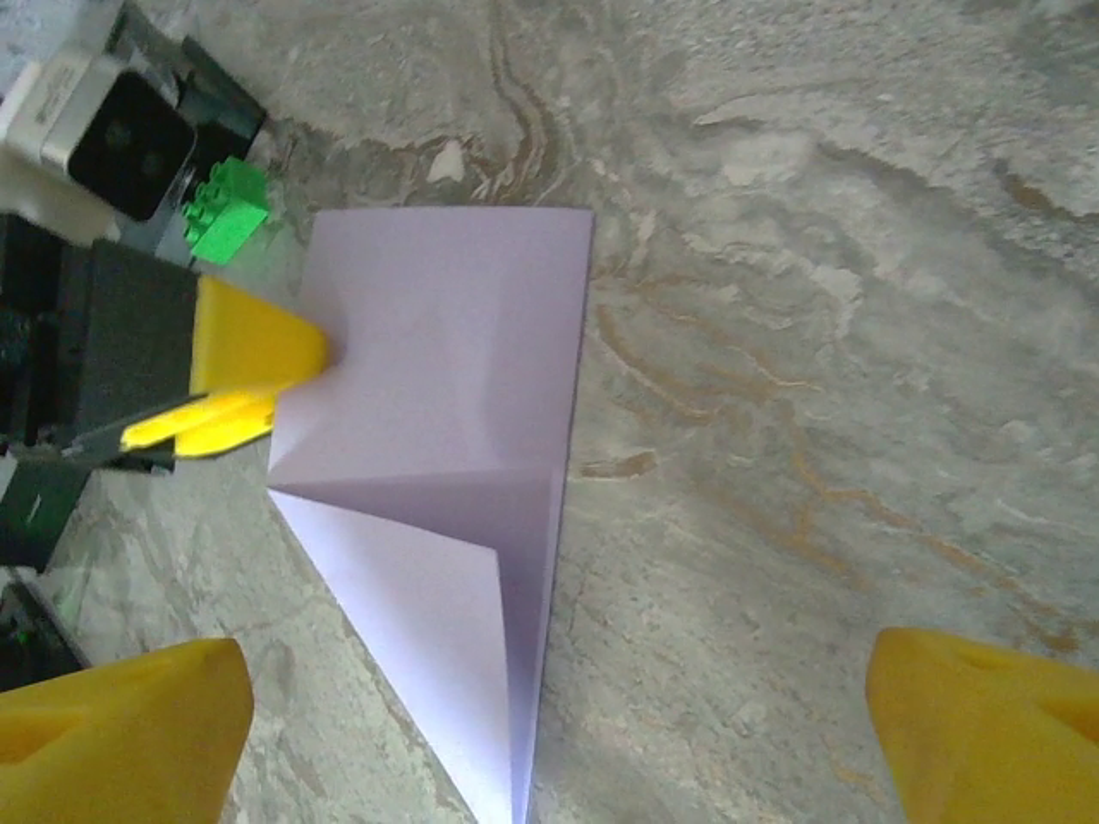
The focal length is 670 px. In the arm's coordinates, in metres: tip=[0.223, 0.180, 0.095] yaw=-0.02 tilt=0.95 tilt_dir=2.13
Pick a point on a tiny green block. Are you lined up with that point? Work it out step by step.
Tiny green block: pixel (227, 210)
Going straight down, the gripper lands at: (774, 645)
Error right in the image ~ -0.251 m
Error up in the image ~ 0.213 m
Image right, in the arm's axes = (cos(yaw), sin(yaw)) = (cos(-0.02), sin(-0.02)) = (1.000, -0.020)
Image up, in the arm's axes = (-sin(yaw), cos(yaw)) = (0.020, 1.000)
Move = error right * image right + error up * image up = -0.251 * (1.000, -0.020) + 0.213 * (0.020, 1.000) = (-0.247, 0.218) m
Target = tip + move = (0.223, 0.180) + (-0.247, 0.218) = (-0.024, 0.398) m
Distance to move = sqrt((-0.247)**2 + 0.218**2) = 0.329 m
Lined up (within 0.02 m)? 0.329 >= 0.02, so no
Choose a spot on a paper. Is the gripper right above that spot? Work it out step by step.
Paper: pixel (421, 455)
Going straight down, the gripper lands at: (774, 645)
Error right in the image ~ -0.107 m
Error up in the image ~ 0.061 m
Image right, in the arm's axes = (cos(yaw), sin(yaw)) = (cos(-0.02), sin(-0.02)) = (1.000, -0.020)
Image up, in the arm's axes = (-sin(yaw), cos(yaw)) = (0.020, 1.000)
Move = error right * image right + error up * image up = -0.107 * (1.000, -0.020) + 0.061 * (0.020, 1.000) = (-0.106, 0.063) m
Target = tip + move = (0.223, 0.180) + (-0.106, 0.063) = (0.117, 0.243) m
Distance to move = sqrt((-0.106)**2 + 0.063**2) = 0.123 m
Lined up (within 0.02 m)? 0.123 >= 0.02, so no
